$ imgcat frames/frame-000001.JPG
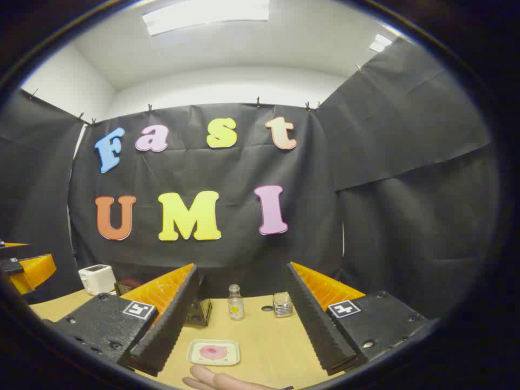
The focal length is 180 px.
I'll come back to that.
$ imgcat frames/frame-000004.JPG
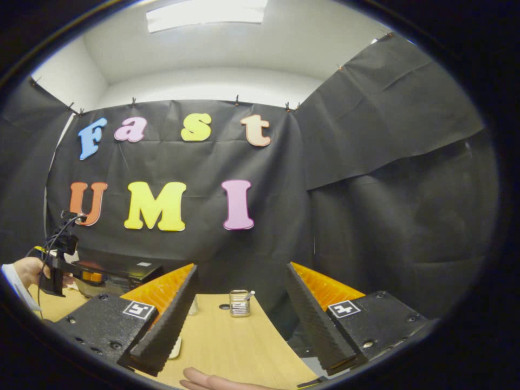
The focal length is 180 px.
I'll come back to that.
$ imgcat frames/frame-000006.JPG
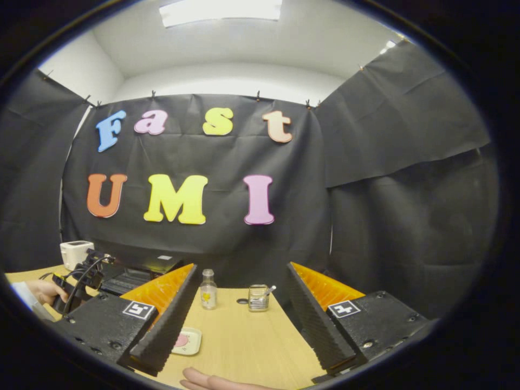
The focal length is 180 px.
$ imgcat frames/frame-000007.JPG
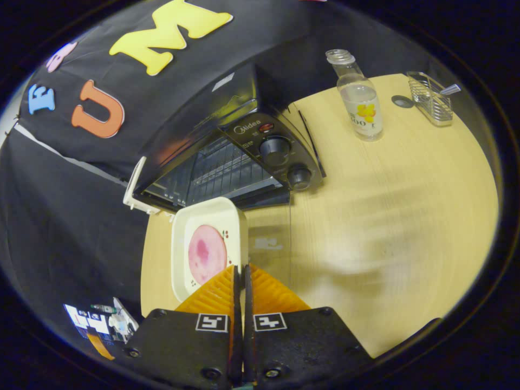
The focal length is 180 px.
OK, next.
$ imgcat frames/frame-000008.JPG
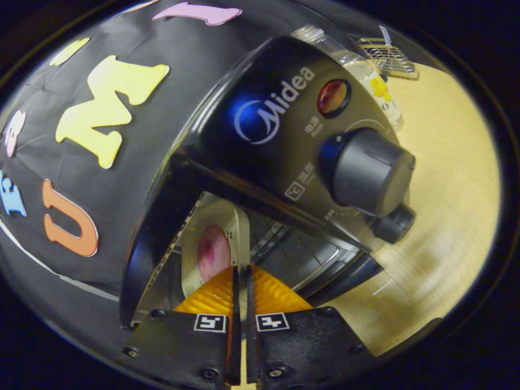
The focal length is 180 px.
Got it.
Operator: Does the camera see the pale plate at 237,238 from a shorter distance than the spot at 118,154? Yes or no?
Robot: yes
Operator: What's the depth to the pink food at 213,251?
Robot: 6.7 in
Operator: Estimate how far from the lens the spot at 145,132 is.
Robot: 13.6 in
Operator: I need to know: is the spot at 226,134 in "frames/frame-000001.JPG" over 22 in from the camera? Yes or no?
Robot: yes
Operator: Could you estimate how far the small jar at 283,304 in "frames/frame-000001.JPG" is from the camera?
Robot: 23.3 in
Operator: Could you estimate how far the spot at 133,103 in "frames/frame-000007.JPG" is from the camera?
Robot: 16.5 in
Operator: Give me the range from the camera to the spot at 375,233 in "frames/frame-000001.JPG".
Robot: 28.8 in
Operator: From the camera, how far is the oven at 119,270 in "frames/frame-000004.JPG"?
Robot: 16.2 in
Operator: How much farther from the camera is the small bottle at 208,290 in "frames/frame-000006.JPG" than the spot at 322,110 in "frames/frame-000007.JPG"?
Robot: 6.0 in
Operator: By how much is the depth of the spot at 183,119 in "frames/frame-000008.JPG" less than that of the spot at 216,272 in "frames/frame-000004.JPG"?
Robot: 18.3 in
